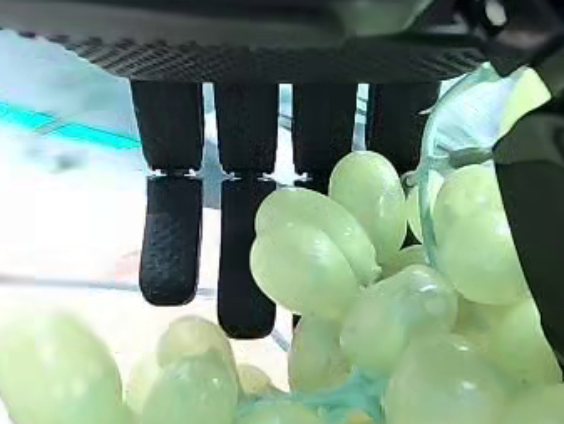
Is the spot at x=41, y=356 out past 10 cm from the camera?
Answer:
no
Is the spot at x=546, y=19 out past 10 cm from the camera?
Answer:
no
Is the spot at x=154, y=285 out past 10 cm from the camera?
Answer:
yes
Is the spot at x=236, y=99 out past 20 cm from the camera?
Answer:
no
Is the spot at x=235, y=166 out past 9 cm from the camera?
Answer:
yes
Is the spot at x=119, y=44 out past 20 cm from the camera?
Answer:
no
